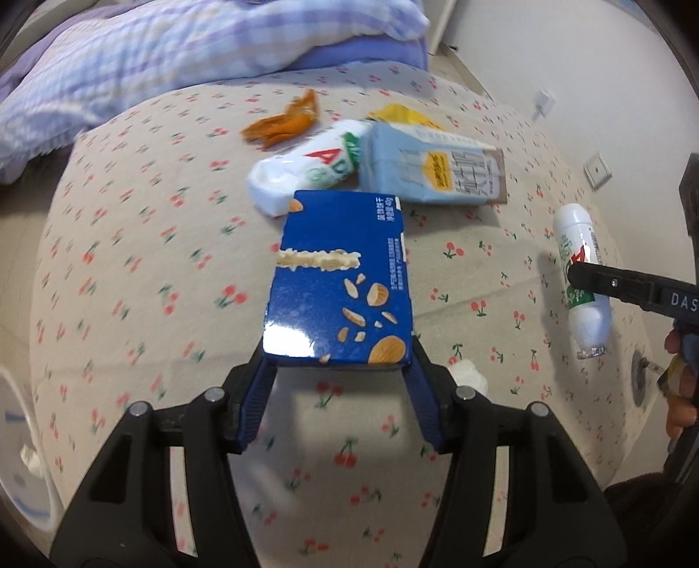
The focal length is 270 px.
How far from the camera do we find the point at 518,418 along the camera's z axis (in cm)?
6.6

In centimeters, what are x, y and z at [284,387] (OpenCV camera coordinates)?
(-2.9, 5.9, 13.0)

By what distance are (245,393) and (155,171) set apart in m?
0.20

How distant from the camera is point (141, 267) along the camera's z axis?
143 mm

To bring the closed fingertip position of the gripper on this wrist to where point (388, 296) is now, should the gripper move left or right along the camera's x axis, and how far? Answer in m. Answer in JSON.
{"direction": "right", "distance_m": 0.021}

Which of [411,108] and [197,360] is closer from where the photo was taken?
[197,360]

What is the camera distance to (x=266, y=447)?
0.377 feet

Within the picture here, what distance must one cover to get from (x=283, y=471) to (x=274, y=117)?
0.25 metres

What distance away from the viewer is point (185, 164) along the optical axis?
7.14 inches

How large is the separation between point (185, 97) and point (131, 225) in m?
0.18

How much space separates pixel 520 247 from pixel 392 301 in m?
0.17

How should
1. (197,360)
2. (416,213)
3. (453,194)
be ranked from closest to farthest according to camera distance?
(197,360), (453,194), (416,213)

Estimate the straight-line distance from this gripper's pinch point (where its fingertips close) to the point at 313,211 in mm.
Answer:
68

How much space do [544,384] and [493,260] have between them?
11.0 centimetres

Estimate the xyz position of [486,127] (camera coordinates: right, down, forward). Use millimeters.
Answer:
(200, -200, 285)

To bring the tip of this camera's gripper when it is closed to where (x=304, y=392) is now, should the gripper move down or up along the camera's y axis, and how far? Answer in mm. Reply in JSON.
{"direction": "down", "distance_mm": 27}

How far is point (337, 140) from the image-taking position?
0.551ft

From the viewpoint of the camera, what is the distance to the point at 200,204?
16.8 cm

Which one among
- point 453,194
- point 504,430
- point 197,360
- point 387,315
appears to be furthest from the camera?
point 453,194

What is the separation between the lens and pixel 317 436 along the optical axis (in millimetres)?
122

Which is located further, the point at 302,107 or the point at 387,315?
the point at 302,107

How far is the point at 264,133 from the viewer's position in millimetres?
190

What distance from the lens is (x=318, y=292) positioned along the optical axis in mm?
110

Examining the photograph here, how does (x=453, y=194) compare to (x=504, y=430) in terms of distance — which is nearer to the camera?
(x=504, y=430)

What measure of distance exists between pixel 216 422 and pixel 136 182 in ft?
0.69

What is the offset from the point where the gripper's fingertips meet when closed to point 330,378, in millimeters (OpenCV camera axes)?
(-5, 20, 5)

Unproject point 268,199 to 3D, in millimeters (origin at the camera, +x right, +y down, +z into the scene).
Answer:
(-42, -45, 150)
